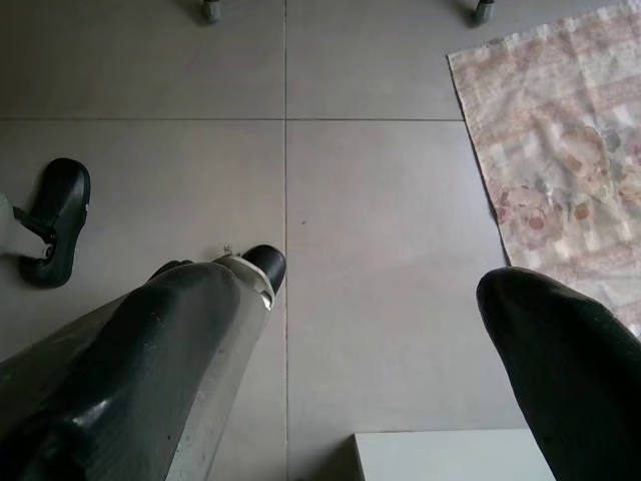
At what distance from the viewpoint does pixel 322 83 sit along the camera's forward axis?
0.657 meters

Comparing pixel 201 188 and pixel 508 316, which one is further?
pixel 201 188

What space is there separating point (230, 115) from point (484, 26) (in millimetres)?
448

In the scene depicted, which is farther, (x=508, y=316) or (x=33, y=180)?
(x=33, y=180)

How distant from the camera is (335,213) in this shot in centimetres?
65.5

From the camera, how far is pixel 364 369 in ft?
2.138

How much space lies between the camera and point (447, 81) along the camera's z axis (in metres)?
0.668

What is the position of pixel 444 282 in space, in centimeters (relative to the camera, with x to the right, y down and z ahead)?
(20.1, 7.2, 65.9)

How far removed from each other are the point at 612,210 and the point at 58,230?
0.883 meters

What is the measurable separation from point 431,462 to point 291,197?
1.449 feet

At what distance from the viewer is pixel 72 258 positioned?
63.9 cm

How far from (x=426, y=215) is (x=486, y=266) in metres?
0.129

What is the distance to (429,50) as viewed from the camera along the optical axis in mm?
666

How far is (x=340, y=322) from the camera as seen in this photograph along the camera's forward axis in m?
0.651

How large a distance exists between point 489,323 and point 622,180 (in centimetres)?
74.2

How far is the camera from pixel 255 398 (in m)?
0.648

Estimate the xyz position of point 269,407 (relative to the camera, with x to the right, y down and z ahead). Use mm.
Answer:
(-81, 272, 649)

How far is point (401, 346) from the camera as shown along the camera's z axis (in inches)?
25.73

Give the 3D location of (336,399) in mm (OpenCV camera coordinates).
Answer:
(25, 260, 650)

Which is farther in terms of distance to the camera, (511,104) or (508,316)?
(511,104)

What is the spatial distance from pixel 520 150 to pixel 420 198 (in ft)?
0.619
